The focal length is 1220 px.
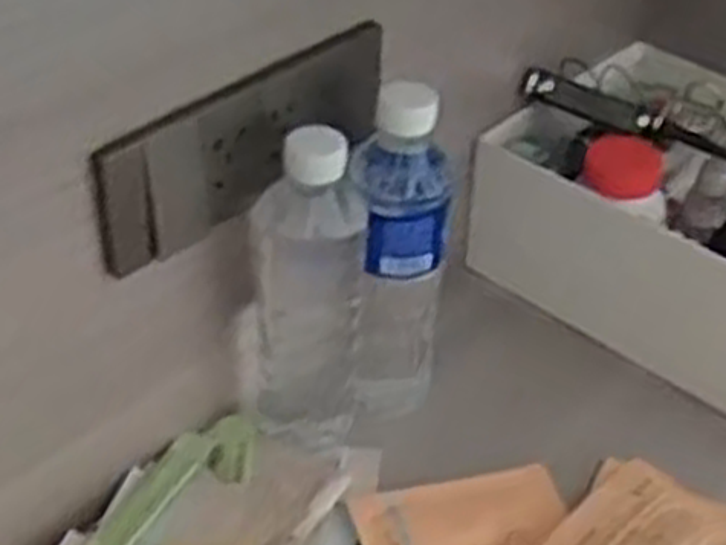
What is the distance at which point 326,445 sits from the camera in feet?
2.488

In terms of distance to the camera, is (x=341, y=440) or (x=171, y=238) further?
(x=341, y=440)

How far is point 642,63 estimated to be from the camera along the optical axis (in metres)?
0.892

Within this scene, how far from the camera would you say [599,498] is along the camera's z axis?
2.337ft

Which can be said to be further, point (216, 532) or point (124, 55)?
point (216, 532)

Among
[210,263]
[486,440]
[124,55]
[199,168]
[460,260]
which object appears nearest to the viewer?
[124,55]

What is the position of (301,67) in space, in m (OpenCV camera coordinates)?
(-0.033, -0.111, 0.660)

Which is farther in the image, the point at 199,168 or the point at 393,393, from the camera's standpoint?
the point at 393,393

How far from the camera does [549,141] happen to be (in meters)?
0.822

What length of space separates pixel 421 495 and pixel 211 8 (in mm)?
309

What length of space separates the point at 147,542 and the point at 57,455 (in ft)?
0.235

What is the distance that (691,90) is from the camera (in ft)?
2.903

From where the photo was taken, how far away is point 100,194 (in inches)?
23.49

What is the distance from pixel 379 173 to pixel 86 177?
18.9 cm

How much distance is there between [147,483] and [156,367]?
6.7 cm

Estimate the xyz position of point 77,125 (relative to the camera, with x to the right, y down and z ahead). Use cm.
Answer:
(-13.1, -6.7, 56.5)

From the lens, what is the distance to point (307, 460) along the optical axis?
73.5 cm

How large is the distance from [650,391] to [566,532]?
129 millimetres

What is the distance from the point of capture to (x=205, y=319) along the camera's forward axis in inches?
28.49

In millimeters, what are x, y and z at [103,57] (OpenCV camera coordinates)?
(-116, -96, 547)

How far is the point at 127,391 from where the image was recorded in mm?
710

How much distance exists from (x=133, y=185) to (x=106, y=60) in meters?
0.073

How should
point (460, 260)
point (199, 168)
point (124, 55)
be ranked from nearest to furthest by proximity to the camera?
point (124, 55)
point (199, 168)
point (460, 260)
